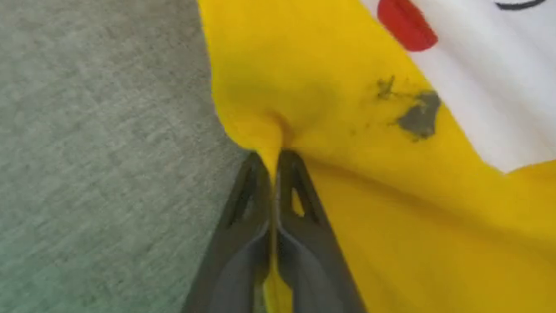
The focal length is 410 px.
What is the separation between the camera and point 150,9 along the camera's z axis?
0.107m

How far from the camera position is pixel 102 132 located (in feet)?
0.321

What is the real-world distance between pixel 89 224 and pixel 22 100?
0.034m

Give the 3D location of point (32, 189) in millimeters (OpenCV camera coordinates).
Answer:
(-54, 7, 92)

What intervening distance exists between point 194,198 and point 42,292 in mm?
36

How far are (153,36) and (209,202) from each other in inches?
1.80

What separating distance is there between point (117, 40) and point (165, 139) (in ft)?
0.096

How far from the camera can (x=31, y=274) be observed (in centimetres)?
8.9

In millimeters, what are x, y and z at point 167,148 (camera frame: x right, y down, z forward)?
(-27, -2, 100)

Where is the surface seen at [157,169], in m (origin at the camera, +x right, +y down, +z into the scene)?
(-0.028, 0.003, 0.099)

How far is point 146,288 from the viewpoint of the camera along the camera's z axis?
0.094 metres

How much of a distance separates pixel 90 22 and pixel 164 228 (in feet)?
0.184

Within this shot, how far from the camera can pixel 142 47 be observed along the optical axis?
0.104 meters

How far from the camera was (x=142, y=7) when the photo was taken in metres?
0.107

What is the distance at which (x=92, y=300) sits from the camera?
9.1cm

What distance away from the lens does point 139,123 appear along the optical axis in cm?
10.0

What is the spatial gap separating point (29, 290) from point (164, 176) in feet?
0.114

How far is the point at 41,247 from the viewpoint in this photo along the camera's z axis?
9.1 cm
